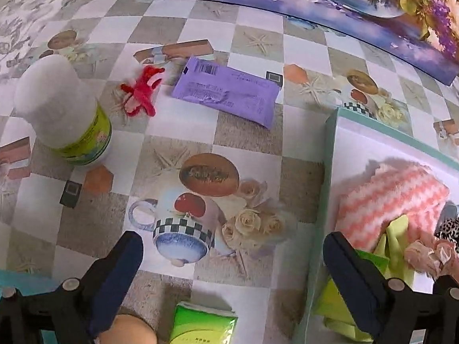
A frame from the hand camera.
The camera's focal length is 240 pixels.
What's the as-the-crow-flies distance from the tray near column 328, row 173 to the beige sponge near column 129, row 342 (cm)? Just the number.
22.4
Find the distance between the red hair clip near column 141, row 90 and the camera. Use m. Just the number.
0.215
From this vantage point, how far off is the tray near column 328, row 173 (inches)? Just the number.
8.1
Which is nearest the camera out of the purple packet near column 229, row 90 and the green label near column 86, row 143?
green label
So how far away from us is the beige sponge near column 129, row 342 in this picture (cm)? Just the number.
14.7
